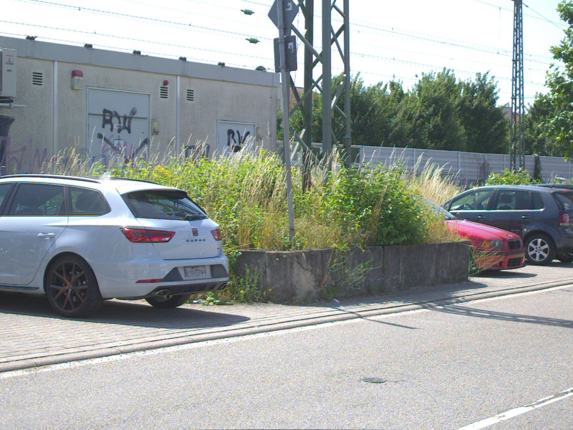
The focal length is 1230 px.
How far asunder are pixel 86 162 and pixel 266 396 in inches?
480

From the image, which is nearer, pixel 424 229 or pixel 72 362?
pixel 72 362

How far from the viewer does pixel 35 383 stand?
9.11m

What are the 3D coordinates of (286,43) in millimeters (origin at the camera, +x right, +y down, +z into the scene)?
(1, -2046, 14787)

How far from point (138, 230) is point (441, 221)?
6.05 m

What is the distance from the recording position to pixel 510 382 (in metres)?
9.95

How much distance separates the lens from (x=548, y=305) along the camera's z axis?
1651 cm

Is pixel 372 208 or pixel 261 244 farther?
pixel 372 208

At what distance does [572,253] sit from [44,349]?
14.3 m

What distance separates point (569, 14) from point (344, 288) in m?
20.4

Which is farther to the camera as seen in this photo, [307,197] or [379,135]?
[379,135]

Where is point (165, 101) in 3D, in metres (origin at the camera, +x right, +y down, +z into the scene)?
(-2.17, -2.01, 21.93)

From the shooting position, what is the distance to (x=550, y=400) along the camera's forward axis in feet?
29.6

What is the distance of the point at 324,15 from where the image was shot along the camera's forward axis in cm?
1743

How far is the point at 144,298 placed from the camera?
12150mm

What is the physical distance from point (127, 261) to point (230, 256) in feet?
4.53

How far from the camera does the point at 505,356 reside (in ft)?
36.9

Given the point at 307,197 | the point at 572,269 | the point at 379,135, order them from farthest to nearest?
the point at 379,135
the point at 572,269
the point at 307,197

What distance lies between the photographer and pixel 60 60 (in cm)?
1983

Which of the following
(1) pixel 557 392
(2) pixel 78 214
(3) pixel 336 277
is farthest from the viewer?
(3) pixel 336 277

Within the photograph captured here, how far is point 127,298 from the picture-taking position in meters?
12.2

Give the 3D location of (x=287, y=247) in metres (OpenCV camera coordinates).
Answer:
(0.01, 0.39, 14.76)

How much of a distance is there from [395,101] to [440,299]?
54892 mm
